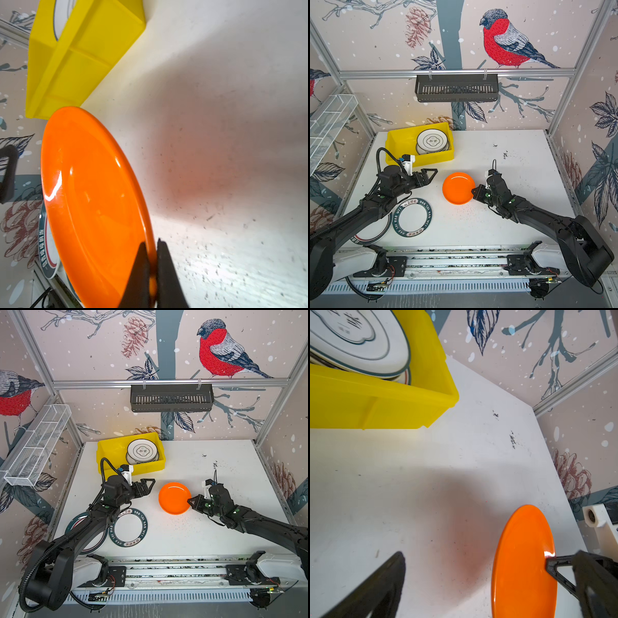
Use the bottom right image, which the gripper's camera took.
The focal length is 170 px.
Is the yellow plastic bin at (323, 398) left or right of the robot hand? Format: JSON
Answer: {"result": "left"}
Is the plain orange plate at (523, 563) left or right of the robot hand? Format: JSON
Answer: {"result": "right"}
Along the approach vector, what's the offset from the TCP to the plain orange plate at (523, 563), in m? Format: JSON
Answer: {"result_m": 0.08}
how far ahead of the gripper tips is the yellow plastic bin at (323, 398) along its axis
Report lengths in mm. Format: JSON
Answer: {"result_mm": 107}
